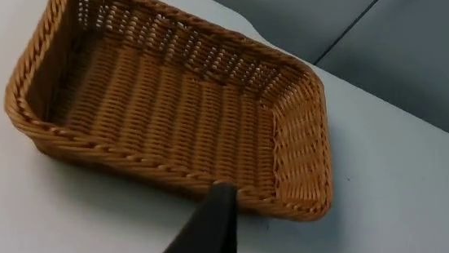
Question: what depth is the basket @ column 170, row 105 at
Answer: Roughly 52 cm from the viewpoint.

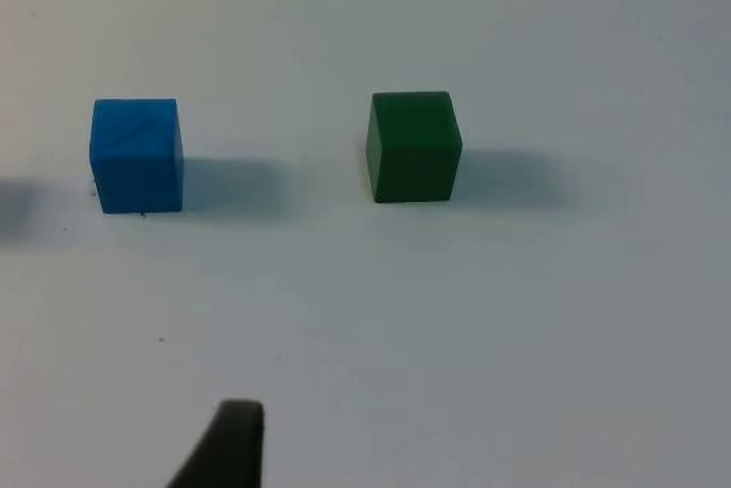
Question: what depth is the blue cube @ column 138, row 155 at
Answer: Roughly 47 cm from the viewpoint.

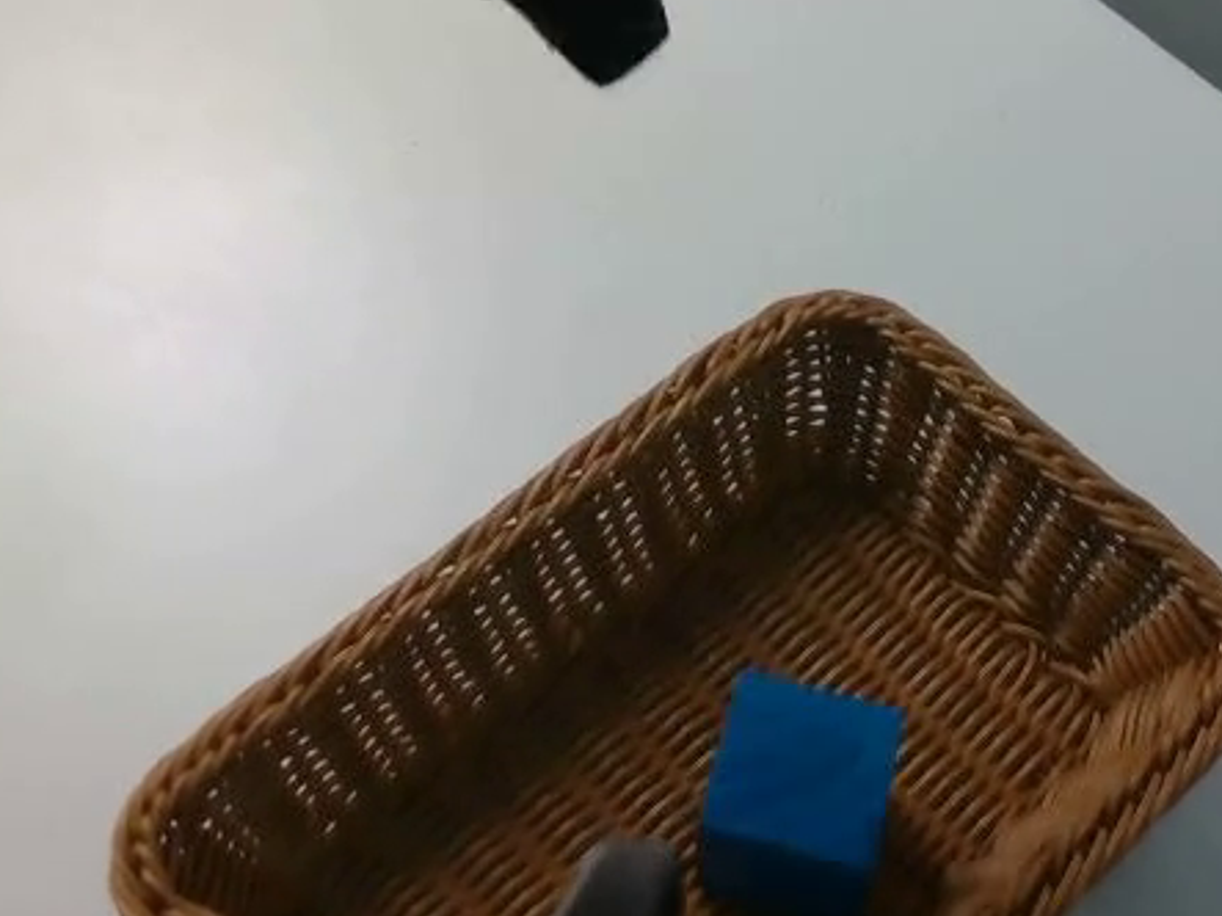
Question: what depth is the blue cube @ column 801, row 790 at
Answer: Roughly 46 cm from the viewpoint.

